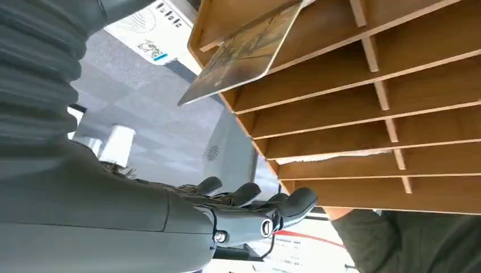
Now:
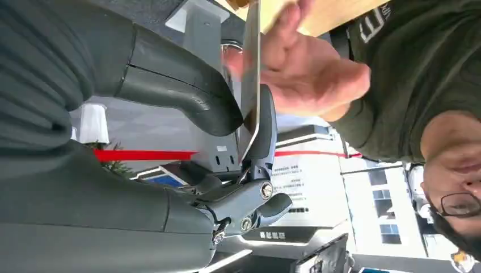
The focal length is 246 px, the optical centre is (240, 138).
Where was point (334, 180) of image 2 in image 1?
[336, 271]
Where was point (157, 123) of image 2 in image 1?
[176, 159]
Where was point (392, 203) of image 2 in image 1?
out of view
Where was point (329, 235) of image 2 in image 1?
out of view
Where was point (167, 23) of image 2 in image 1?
hidden
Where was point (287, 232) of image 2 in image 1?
out of view
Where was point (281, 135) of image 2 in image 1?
hidden
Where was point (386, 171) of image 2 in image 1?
out of view
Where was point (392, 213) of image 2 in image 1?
out of view
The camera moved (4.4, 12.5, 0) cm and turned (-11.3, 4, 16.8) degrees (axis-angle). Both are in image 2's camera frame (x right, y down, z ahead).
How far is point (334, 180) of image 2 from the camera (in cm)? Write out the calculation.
Match in image 1: (336, 271)
Lens distortion: small
With the camera's turn undone = (336, 271) rotated by (11.3, -4, -16.8) degrees = (335, 185)
Disparity in y = 185 - 180 = 5 px, too small to triangulate
Depth ~ 540.8 cm
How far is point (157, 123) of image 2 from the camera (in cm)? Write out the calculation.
Match in image 1: (176, 159)
Lens distortion: small
With the camera's turn undone = (176, 159) rotated by (11.3, -4, -16.8) degrees = (160, 131)
Disparity in y = 131 - 123 = 8 px, too small to triangulate
Depth ~ 365.3 cm
